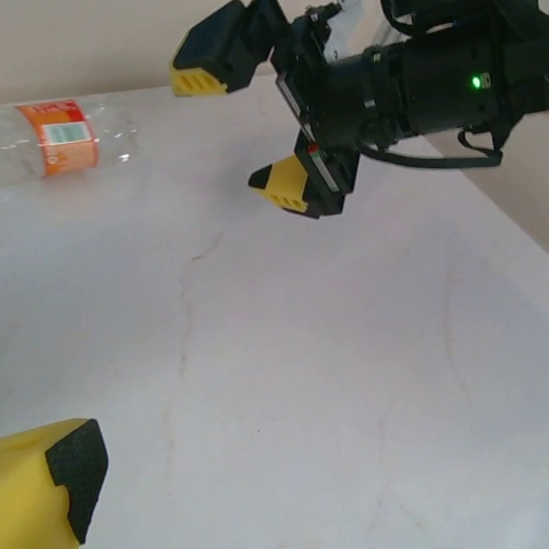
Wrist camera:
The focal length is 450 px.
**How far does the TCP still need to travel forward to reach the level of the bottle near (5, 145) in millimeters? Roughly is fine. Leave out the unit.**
271

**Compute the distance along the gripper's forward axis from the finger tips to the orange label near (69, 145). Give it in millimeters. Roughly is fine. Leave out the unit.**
296

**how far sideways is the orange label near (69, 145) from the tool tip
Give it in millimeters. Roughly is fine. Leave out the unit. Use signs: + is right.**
-204

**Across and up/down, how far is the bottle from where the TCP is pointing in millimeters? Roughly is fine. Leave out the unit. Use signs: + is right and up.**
(-240, +14)

